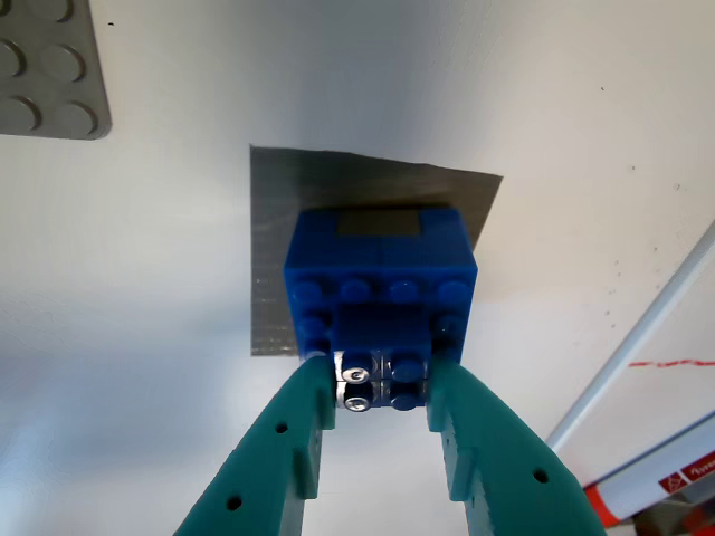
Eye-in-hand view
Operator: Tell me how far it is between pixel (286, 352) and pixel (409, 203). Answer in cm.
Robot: It comes to 5.4 cm.
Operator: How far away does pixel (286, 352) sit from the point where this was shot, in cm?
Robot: It's roughly 10.6 cm from the lens.
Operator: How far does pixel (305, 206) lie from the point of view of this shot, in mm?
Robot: Approximately 77 mm.
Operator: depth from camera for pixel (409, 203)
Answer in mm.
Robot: Roughly 78 mm from the viewpoint.
